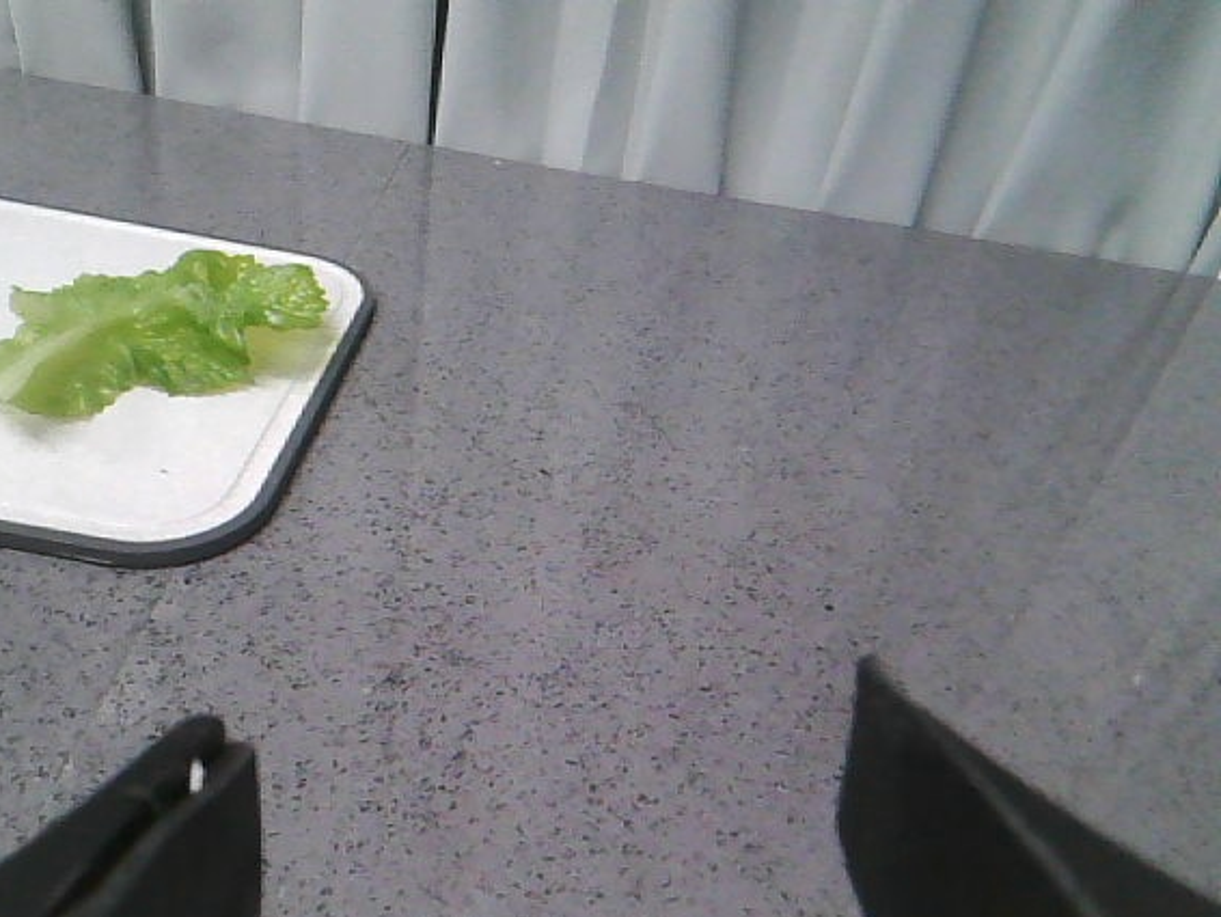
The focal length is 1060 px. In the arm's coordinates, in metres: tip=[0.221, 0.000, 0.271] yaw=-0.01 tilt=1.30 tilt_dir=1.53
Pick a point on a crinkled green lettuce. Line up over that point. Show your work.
Crinkled green lettuce: pixel (95, 339)
Spot straight below the gripper: below the image
Gap right in the image: about -0.166 m
Gap up in the image: about 0.313 m
Image right, in the arm's axes = (cos(yaw), sin(yaw)) = (cos(-0.01), sin(-0.01)) = (1.000, -0.010)
Image up, in the arm's axes = (-sin(yaw), cos(yaw)) = (0.010, 1.000)
Move = gap right * image right + gap up * image up = -0.166 * (1.000, -0.010) + 0.313 * (0.010, 1.000) = (-0.163, 0.315) m
New position = tip + move = (0.221, 0.000) + (-0.163, 0.315) = (0.058, 0.315) m
Length of the move = sqrt((-0.163)^2 + 0.315^2) = 0.355 m
Lined up before the move (within 0.02 m)? 0.355 >= 0.02, so no
